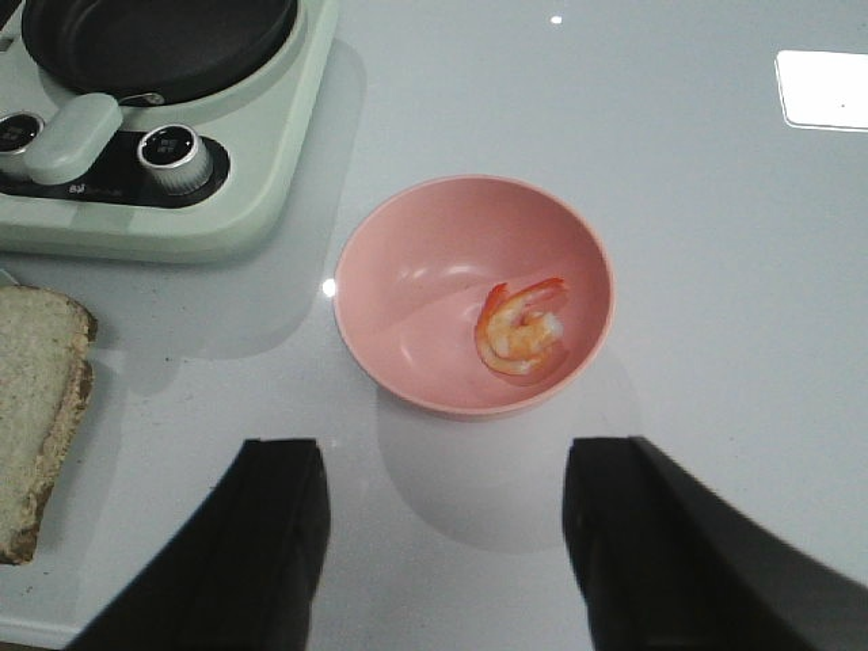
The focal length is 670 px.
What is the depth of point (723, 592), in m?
0.076
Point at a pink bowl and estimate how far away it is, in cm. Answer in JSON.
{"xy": [421, 265], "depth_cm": 37.1}
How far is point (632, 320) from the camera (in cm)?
37.2
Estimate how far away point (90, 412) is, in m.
0.361
